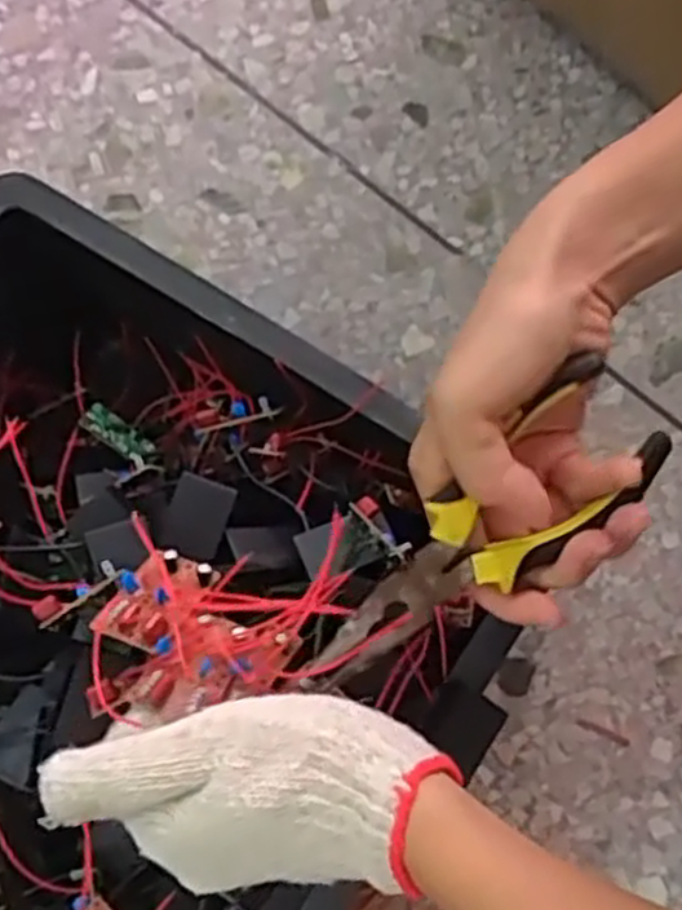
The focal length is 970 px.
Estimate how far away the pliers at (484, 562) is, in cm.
36.5
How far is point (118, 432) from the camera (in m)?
0.53
